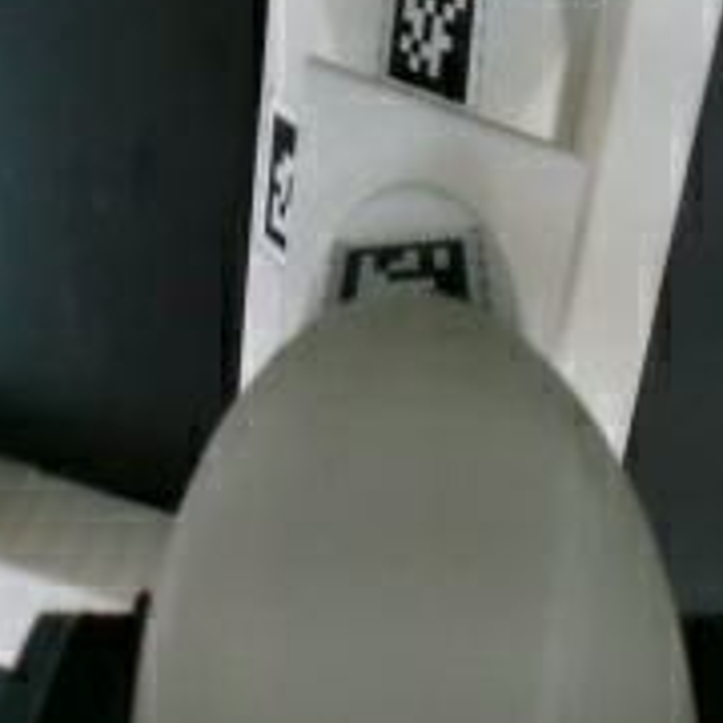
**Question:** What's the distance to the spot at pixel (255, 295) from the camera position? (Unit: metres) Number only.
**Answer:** 0.187

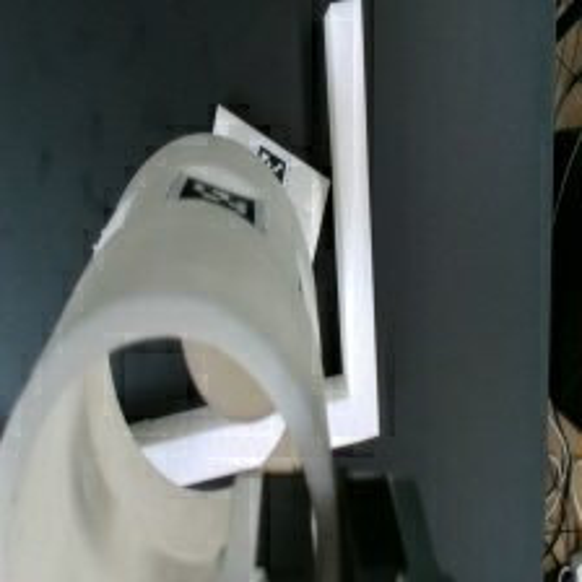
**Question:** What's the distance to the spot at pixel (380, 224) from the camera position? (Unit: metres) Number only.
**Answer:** 0.313

